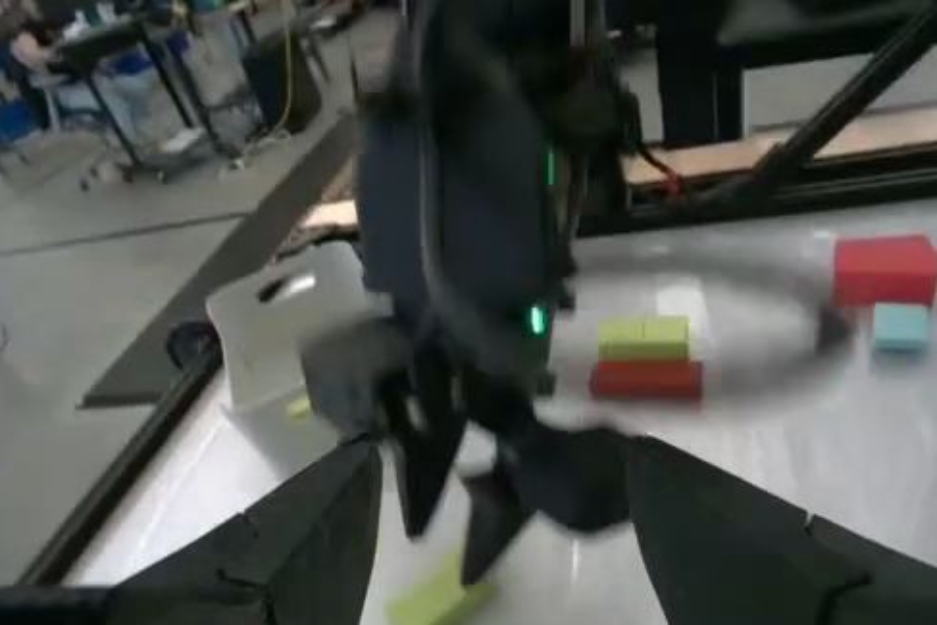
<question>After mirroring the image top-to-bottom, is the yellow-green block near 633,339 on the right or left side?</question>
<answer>right</answer>
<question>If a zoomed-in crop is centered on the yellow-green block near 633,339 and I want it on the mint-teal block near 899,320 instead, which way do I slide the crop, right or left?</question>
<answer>right</answer>
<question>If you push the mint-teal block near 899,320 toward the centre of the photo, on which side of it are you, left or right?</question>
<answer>right</answer>
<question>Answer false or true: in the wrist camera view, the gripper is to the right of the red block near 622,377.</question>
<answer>false</answer>
